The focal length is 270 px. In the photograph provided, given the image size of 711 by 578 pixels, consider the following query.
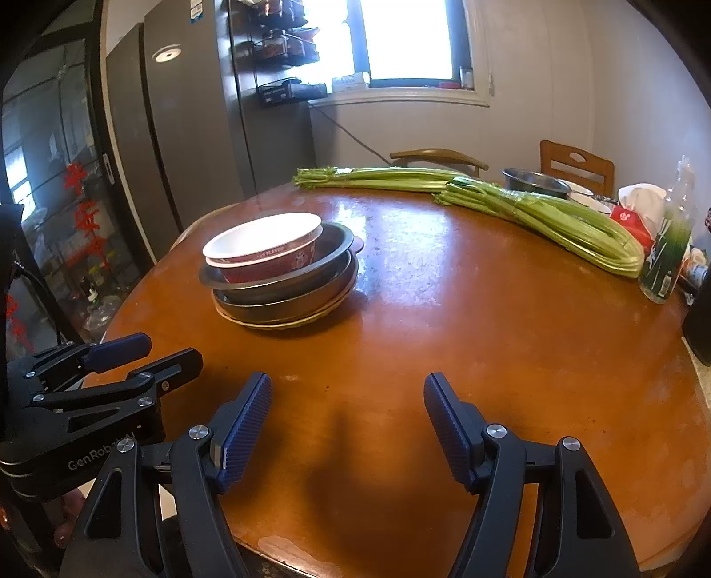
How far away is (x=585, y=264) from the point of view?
0.993 feet

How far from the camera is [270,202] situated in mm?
580

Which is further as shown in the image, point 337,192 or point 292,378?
point 337,192

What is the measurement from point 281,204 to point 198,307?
34.6cm

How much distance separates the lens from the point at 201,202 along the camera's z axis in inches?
38.85

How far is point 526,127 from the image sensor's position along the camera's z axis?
0.937 m

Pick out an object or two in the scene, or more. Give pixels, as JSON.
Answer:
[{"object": "green bottle", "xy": [667, 254]}]

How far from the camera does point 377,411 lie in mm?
185

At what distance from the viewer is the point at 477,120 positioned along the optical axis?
1.015m

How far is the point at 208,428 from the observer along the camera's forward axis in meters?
0.074

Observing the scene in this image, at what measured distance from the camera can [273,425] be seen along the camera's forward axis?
7.15 inches

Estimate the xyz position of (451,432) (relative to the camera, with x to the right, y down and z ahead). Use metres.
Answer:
(0.034, 0.044, 0.081)

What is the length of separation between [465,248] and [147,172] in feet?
4.692

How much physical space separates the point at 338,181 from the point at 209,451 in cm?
62.6

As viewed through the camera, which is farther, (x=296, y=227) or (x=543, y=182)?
(x=543, y=182)

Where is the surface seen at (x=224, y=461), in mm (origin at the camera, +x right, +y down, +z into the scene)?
(-37, 46, 65)

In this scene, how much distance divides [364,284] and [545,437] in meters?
0.236

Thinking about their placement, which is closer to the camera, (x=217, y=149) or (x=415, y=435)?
(x=415, y=435)
